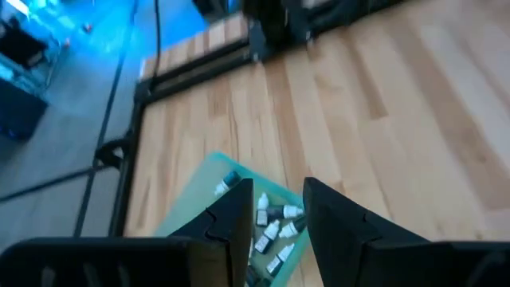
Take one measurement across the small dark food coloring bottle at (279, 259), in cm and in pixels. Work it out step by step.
Actual size: about 4.7 cm
Endpoints: (269, 272), (293, 244)
Size in pixels = sqrt((293 - 269)^2 + (272 - 244)^2) = 37 px
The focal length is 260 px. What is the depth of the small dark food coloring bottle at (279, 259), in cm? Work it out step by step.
Distance = focal length * actual size / size in pixels = 260 * 4.7 / 37 = 33.0 cm
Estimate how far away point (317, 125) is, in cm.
41.8
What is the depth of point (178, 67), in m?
0.61
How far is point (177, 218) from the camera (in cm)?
38.6
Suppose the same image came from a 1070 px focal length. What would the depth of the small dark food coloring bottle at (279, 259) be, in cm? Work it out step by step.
Distance = focal length * actual size / size in pixels = 1070 * 4.7 / 37 = 135.9 cm
